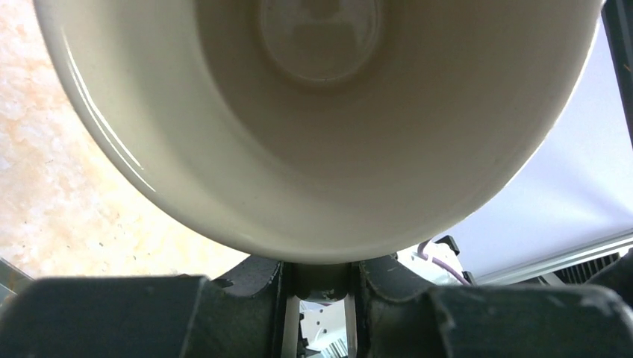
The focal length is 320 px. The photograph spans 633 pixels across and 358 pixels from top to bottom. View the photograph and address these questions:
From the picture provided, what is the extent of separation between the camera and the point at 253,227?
0.265ft

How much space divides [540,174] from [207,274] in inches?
31.76

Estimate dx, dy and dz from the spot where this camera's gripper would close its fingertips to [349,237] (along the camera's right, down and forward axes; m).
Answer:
(0.007, -0.005, -0.070)

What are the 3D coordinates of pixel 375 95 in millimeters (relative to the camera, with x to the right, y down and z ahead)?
(21, -33, 128)

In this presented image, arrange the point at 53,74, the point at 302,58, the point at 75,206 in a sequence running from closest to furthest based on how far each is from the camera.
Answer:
the point at 302,58 < the point at 75,206 < the point at 53,74

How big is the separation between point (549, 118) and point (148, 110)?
0.311 ft

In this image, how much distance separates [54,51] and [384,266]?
90 mm

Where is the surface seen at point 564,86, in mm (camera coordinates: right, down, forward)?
(51, -19, 66)

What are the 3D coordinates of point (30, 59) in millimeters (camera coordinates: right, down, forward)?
(-420, -173, 461)

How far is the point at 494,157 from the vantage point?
0.248 ft

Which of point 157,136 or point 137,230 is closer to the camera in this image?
point 157,136

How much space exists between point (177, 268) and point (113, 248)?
12.4 centimetres

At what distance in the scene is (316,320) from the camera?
0.583 meters

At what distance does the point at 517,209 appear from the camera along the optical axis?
82.8cm

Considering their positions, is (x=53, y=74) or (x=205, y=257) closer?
(x=53, y=74)

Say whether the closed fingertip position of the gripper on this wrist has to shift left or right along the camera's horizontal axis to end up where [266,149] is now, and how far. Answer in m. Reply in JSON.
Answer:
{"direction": "left", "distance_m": 0.018}

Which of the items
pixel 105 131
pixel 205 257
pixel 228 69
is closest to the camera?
pixel 105 131

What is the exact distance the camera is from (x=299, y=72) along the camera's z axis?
0.486ft

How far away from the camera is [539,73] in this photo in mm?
72

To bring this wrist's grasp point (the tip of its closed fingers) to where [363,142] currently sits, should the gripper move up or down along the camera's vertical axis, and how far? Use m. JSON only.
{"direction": "up", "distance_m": 0.032}

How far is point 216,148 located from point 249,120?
2.2 centimetres

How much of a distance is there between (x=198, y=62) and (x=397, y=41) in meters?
0.077

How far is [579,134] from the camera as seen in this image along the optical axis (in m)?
0.744

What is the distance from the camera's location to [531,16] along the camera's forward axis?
0.242 ft

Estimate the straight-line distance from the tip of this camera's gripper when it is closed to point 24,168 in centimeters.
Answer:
44.2

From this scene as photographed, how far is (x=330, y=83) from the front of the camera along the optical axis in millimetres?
147

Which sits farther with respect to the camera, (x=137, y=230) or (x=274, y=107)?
(x=137, y=230)
